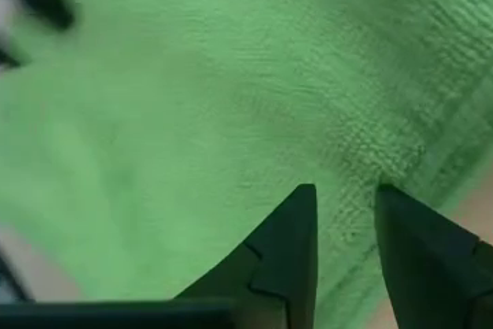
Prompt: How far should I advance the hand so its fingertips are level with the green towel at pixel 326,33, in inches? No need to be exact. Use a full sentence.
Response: The axial distance from the jaws to the green towel at pixel 326,33 is 1 inch.

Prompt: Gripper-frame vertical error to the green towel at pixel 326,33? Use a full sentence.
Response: For the arm to point straight at the green towel at pixel 326,33, its up/down shift in the end effector's frame is 3.8 cm up.

